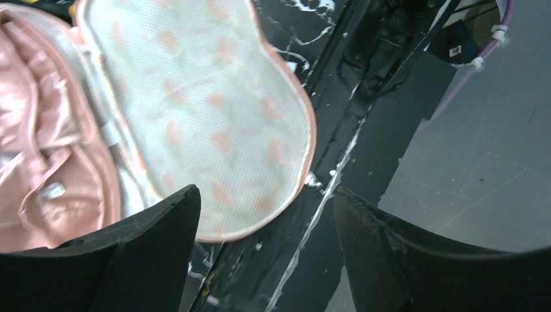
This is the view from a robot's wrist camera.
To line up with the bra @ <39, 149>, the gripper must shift left.
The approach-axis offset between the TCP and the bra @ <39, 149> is 3.6 in.
